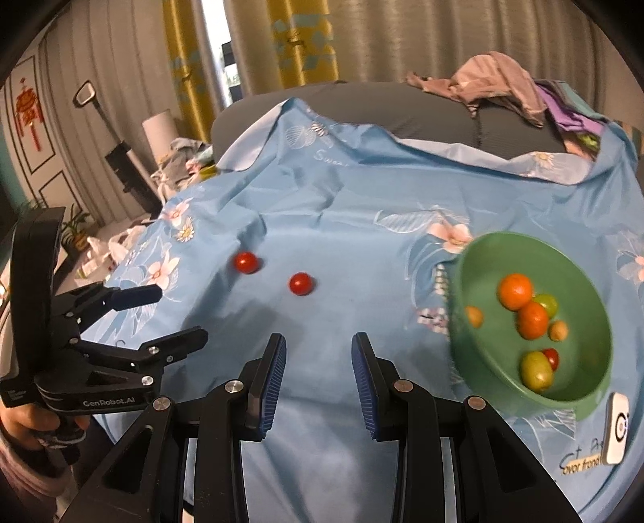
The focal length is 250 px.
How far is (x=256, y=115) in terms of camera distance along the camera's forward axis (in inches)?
22.66

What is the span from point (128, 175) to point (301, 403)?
144.8 cm

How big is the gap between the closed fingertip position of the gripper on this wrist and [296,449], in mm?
119

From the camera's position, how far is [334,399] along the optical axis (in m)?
0.204

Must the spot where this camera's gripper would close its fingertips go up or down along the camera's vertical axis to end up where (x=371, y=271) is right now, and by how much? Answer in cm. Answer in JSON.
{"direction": "up", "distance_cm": 4.2}

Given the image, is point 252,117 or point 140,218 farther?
point 140,218

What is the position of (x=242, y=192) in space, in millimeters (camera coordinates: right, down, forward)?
(-175, -187, 511)

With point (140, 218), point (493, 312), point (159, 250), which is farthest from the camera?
point (140, 218)

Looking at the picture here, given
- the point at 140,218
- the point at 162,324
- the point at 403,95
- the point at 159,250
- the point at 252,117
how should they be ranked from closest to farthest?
the point at 162,324 → the point at 159,250 → the point at 403,95 → the point at 252,117 → the point at 140,218

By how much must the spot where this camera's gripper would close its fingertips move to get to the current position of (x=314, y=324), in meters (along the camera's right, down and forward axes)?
(-0.008, 0.017, 0.143)

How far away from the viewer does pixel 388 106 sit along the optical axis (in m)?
0.485

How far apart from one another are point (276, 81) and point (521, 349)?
1.195 m

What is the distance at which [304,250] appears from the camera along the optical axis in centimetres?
35.9

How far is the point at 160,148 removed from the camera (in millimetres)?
893

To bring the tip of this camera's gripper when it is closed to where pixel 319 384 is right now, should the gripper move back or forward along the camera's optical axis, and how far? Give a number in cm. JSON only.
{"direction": "forward", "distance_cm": 9.0}

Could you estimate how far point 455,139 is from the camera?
0.467 metres

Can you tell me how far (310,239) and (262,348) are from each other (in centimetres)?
18.3

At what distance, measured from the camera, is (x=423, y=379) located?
186 millimetres

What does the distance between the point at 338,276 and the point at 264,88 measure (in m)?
0.979

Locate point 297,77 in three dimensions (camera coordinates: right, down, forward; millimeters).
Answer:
(-94, -815, 772)

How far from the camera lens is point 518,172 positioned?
1.307 ft

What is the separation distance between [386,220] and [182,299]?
0.319 metres

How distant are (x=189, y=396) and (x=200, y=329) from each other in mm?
111

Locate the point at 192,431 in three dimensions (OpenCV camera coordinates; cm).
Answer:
(-4.2, 5.1, 6.1)

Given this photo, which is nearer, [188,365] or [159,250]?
[188,365]

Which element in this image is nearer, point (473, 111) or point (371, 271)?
point (371, 271)

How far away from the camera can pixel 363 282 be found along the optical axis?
0.304 metres
